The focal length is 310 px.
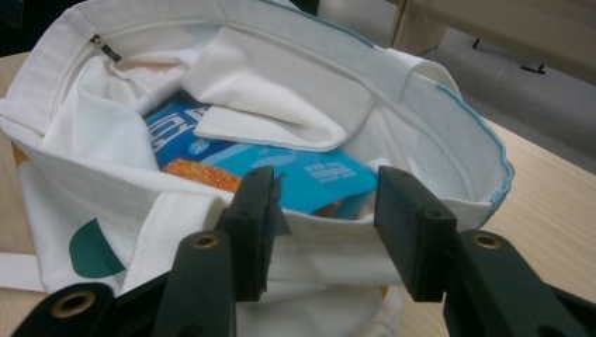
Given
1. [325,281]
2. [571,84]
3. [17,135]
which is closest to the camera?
[325,281]

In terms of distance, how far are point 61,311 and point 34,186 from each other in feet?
0.653

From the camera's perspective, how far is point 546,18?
4.700 feet

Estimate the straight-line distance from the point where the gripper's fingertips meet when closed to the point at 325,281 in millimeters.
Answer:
51

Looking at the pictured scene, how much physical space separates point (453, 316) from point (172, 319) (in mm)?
61

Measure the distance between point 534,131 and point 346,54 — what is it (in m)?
1.869

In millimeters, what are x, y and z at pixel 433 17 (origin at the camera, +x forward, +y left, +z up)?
(1722, -779, 865)

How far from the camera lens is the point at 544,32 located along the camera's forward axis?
1465 millimetres

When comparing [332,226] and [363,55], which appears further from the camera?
[363,55]

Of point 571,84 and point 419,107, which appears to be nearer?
point 419,107

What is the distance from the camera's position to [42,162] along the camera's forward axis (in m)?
0.163

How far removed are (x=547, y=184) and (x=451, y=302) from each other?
1.230 feet

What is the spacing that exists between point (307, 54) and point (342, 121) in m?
0.062

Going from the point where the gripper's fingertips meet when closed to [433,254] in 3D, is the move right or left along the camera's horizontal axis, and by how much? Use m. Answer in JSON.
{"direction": "right", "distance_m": 0.024}

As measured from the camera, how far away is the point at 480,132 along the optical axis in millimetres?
154

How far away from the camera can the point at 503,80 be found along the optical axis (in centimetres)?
195.1

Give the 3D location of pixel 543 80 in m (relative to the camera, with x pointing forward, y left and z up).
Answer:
(1.991, -1.623, 0.585)

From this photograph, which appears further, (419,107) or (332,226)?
(419,107)

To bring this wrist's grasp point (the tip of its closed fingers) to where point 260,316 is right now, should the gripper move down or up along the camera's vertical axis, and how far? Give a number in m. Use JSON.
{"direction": "down", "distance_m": 0.062}

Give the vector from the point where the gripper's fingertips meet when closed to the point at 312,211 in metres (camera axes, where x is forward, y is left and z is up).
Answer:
(0.052, 0.000, -0.014)

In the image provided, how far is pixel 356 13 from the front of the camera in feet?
7.921

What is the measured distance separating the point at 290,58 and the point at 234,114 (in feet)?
0.217

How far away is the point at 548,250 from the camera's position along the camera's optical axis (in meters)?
0.285

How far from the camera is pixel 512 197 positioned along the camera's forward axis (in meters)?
0.327

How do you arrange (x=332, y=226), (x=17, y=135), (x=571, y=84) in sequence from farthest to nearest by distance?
(x=571, y=84) > (x=17, y=135) > (x=332, y=226)

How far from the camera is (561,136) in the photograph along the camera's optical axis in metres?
1.591

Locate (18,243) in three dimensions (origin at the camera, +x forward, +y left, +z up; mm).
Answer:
(248, 227, -61)
